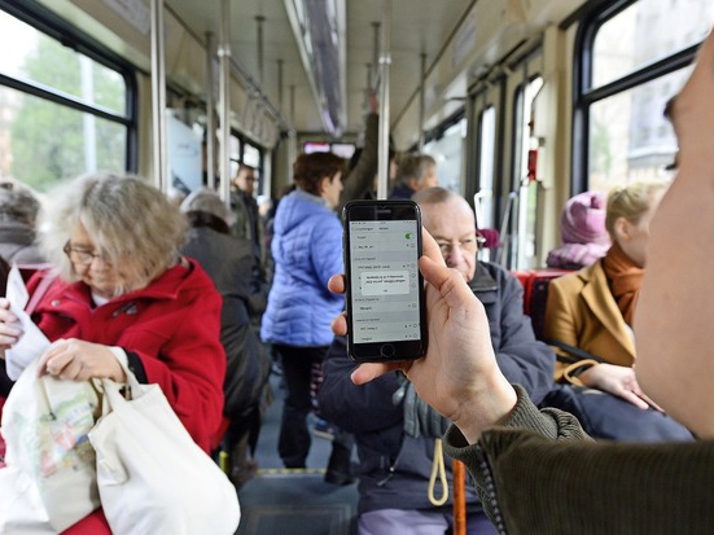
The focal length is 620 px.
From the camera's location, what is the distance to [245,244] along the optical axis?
265 centimetres

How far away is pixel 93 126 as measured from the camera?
192 inches

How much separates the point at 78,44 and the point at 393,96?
689cm

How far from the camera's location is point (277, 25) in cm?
626

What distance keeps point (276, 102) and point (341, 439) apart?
9337mm

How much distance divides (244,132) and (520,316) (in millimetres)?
7841

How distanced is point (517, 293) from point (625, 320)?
0.50m

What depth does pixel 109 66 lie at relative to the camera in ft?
16.6

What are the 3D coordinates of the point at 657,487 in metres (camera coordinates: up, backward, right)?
(-0.14, -0.41, 0.20)

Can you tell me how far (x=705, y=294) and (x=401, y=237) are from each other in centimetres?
53

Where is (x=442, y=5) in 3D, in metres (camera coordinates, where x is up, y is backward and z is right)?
(2.28, -5.40, 0.75)

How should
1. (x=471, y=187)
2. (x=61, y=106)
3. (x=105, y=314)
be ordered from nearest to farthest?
(x=105, y=314) < (x=61, y=106) < (x=471, y=187)

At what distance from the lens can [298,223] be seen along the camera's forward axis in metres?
3.19

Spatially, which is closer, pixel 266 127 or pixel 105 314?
pixel 105 314

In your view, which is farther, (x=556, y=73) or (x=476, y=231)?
(x=556, y=73)

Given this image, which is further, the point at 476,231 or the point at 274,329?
the point at 274,329

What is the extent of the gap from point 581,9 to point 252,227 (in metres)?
3.14

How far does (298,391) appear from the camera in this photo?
10.7 feet

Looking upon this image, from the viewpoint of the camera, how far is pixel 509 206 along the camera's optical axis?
594 cm

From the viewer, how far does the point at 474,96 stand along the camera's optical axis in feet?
23.9

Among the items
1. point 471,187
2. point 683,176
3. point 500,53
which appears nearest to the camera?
point 683,176

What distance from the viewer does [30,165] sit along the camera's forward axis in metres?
3.94

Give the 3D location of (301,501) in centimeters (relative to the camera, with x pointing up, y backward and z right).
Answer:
(-105, -277, -25)
